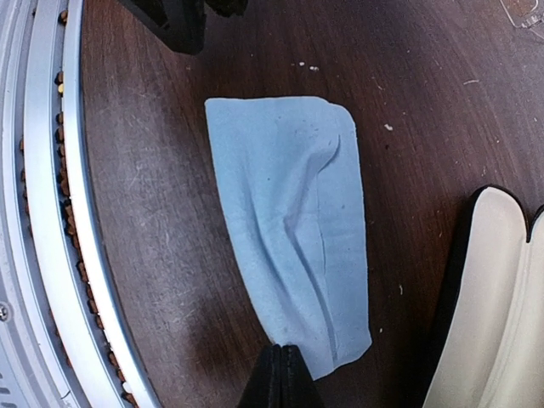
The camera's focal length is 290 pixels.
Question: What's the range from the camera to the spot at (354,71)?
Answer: Around 0.14 m.

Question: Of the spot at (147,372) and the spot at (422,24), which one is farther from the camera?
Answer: The spot at (422,24) is farther.

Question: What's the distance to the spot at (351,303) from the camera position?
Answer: It's 0.13 m away.

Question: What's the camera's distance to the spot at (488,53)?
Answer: About 0.17 m from the camera.

